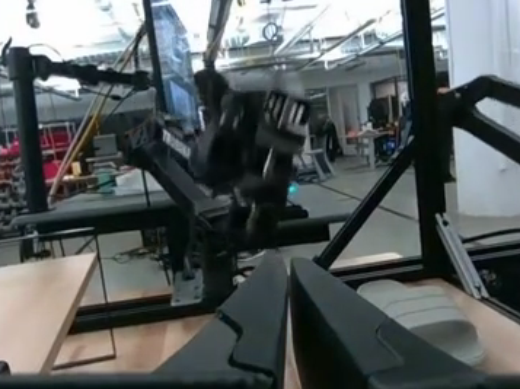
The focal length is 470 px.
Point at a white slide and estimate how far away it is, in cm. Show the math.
Position in the image: (420, 306)
Opposite edges: (381, 280), (483, 348)
Apparent span = sqrt((483 - 381)**2 + (348 - 280)**2) = 123 px
Physical span ~ 13.8 cm
Distance = focal length * physical span / apparent span = 470 * 13.8 / 123 = 52.7 cm
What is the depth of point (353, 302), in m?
0.08
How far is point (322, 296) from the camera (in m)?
0.08
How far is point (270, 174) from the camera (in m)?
0.55
